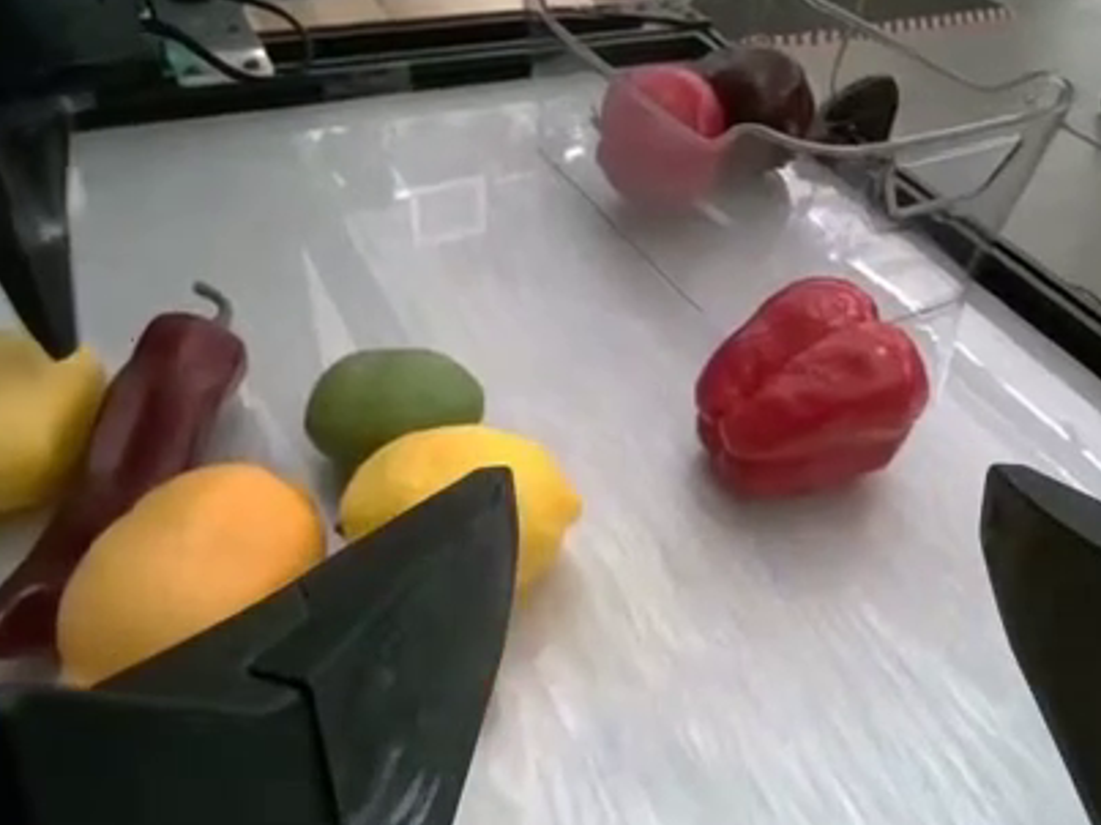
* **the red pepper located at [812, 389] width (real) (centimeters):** 7.8
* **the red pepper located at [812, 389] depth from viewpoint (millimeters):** 295
